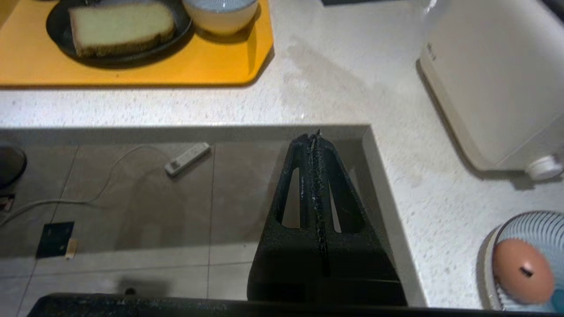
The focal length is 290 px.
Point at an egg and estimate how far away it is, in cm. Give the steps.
Pixel: (523, 274)
Endpoints: (505, 290), (541, 254)
Span in the image = √((541 - 505)² + (290 - 254)²) = 51 px
Physical span ≈ 4.5 cm
Depth = focal length · physical span / span in the image = 290 · 4.5 / 51 = 25.6 cm
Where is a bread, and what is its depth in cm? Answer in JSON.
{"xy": [122, 29], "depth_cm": 39.4}
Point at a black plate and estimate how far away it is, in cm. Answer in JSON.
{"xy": [59, 32], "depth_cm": 39.9}
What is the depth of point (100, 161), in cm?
121.8
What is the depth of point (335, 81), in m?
0.421
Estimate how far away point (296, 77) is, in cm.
41.8
